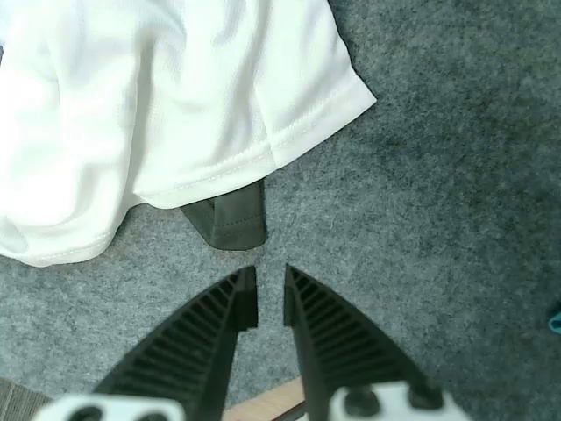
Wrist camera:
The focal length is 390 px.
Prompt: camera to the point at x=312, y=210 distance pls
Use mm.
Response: 232 millimetres.

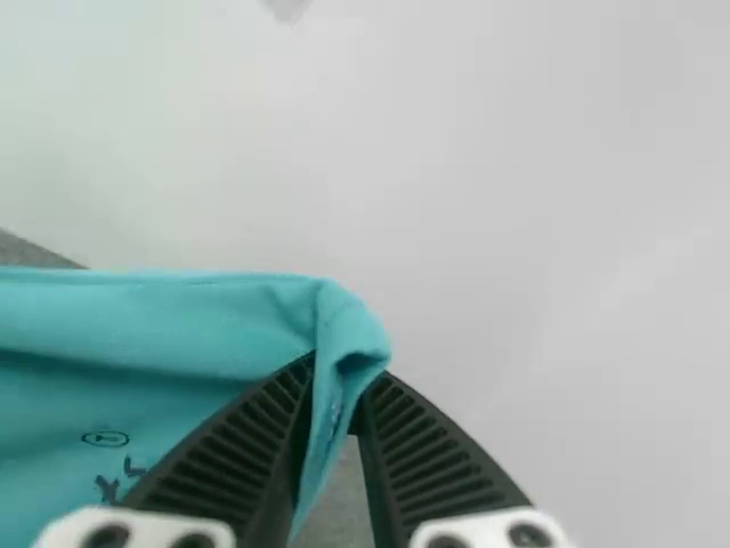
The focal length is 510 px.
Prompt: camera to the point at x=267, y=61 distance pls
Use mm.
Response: 464 millimetres.

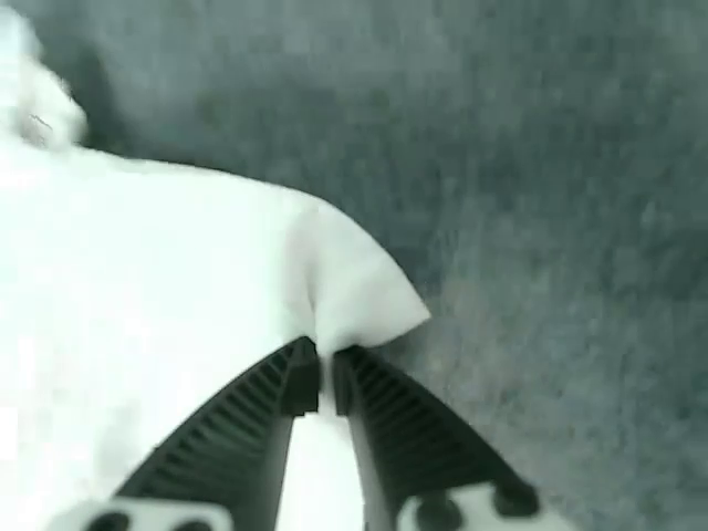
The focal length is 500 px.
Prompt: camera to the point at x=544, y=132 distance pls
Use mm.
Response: 173 millimetres.

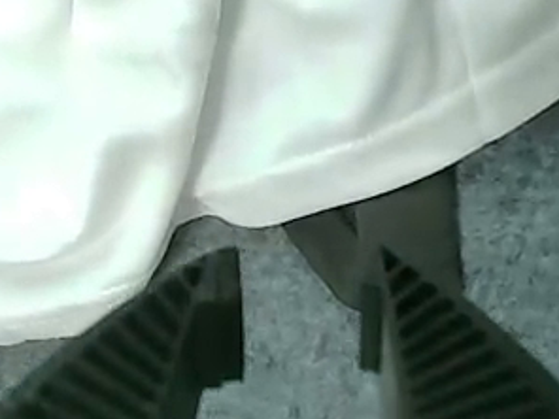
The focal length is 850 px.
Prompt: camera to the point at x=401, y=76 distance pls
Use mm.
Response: 210 millimetres.

